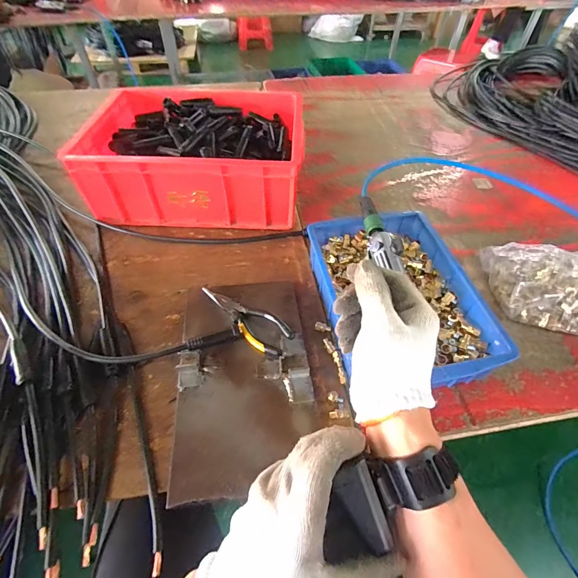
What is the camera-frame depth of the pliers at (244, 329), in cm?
49.2
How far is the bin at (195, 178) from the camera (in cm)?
69.3
